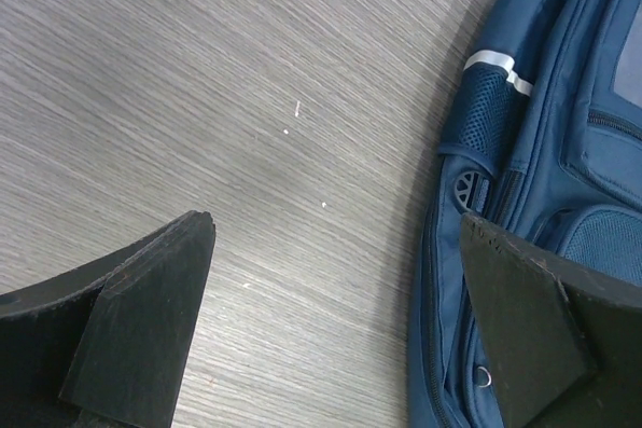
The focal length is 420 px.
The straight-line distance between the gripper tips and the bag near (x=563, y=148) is 205 millimeters.
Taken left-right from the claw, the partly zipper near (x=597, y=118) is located 172 millimeters right.
